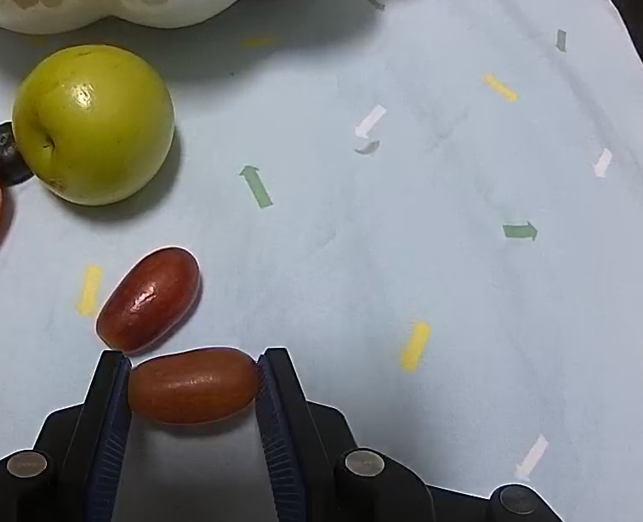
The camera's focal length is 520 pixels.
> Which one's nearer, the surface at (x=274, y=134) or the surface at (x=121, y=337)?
The surface at (x=121, y=337).
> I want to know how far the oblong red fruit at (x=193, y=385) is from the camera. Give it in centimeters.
Roughly 10.5 centimetres.
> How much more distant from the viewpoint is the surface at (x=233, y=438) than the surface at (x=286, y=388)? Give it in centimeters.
Roughly 3.2 centimetres.
